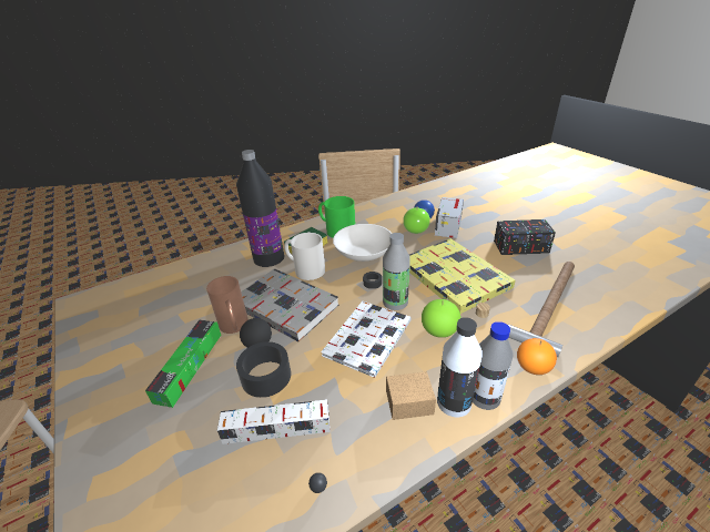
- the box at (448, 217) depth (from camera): 117.7 cm
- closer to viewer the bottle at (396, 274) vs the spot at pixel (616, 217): the bottle at (396, 274)
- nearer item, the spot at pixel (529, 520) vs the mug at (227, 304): the mug at (227, 304)
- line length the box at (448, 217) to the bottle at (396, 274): 36.7 cm
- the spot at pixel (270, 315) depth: 92.6 cm
